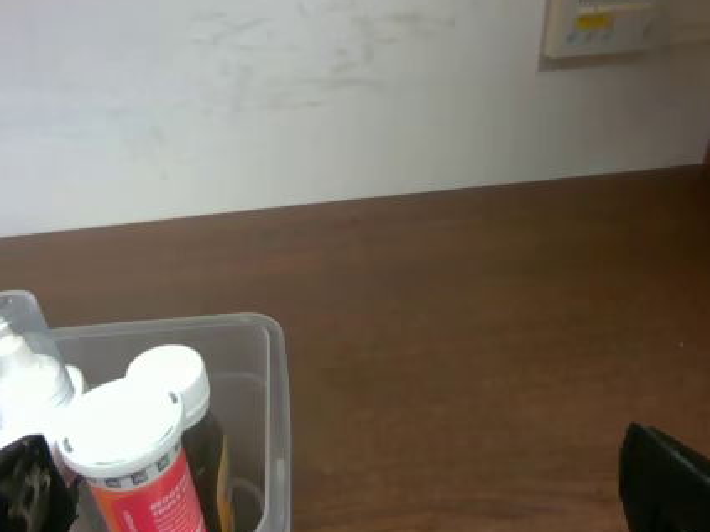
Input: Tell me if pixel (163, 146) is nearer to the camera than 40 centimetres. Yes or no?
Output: No
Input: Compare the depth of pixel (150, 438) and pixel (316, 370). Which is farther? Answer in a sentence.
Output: The more distant is pixel (316, 370).
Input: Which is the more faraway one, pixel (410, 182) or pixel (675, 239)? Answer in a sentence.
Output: I'd go with pixel (410, 182).
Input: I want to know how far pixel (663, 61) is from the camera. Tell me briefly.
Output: About 61.7 centimetres.
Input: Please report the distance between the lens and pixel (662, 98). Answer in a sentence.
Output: I'd say 63.9 centimetres.
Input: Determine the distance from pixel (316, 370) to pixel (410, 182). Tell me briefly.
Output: Around 32.3 centimetres, point to point.
